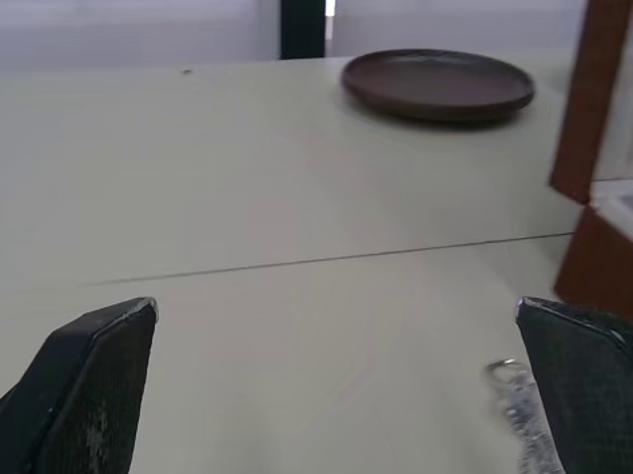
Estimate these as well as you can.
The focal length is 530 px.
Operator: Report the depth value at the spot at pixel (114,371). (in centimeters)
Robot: Roughly 8 cm
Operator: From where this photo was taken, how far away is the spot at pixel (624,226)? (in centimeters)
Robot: Roughly 23 cm
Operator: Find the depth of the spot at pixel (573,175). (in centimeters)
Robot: Roughly 25 cm
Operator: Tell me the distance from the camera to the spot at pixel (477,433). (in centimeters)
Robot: Roughly 20 cm
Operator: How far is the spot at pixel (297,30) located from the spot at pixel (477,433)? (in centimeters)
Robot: Roughly 66 cm
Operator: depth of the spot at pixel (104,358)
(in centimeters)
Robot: Roughly 7 cm
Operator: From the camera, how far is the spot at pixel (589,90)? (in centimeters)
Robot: Roughly 23 cm
